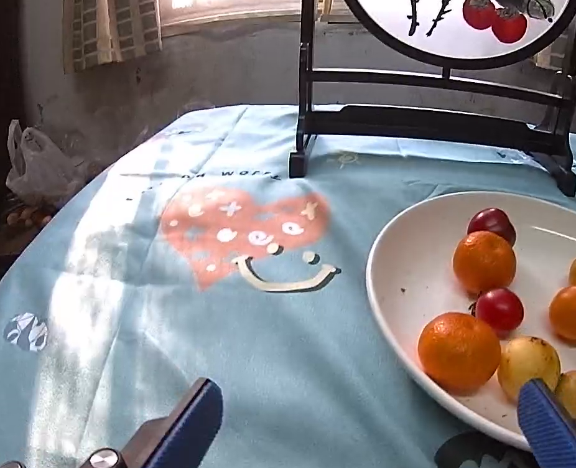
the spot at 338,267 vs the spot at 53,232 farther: the spot at 53,232
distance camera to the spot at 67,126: 121 cm
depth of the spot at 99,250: 31 cm
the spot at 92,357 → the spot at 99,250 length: 11 cm
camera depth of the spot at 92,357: 22 cm
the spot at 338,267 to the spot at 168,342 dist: 14 cm
